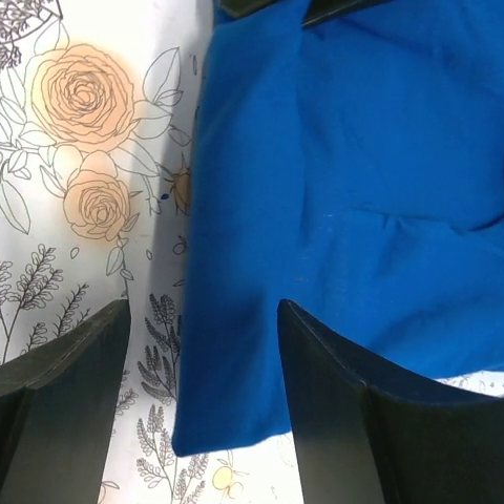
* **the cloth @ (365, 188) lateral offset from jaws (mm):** right: 81
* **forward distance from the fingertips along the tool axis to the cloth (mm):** 78
